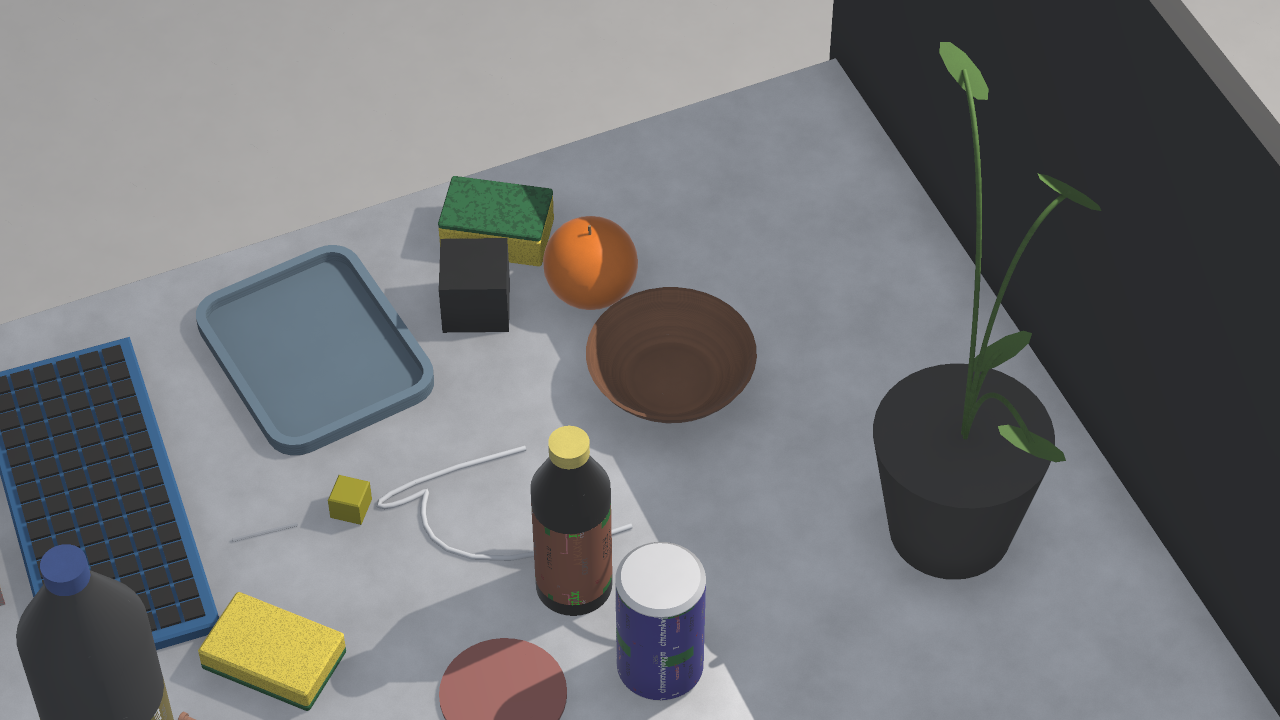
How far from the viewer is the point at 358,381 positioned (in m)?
2.304

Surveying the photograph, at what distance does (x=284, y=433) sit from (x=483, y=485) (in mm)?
170

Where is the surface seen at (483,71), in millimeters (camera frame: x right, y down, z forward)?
(-195, -360, 3499)

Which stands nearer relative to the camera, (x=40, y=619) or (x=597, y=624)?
(x=40, y=619)

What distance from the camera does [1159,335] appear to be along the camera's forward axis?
2.089 m

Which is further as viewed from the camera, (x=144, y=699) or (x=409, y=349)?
(x=409, y=349)

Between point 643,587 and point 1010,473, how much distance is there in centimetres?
29.2

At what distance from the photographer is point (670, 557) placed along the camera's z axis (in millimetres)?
2050

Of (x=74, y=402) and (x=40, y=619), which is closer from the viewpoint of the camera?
(x=40, y=619)

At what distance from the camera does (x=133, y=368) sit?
2.299m

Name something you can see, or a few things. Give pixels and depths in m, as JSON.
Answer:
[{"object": "bottle", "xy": [571, 526], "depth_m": 2.071}, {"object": "keyboard", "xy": [101, 483], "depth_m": 2.223}]

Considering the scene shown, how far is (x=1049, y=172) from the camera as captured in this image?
218.1 centimetres

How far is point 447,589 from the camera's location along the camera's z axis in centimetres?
217.9

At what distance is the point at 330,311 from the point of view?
7.713 feet

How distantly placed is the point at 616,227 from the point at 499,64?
48.00 inches

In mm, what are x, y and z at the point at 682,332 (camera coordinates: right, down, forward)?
(35, -23, 2328)

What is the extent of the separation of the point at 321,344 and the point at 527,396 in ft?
0.591

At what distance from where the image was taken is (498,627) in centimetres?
215.7
